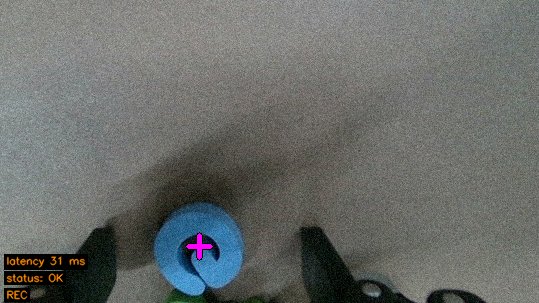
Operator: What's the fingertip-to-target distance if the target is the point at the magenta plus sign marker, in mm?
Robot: 16 mm
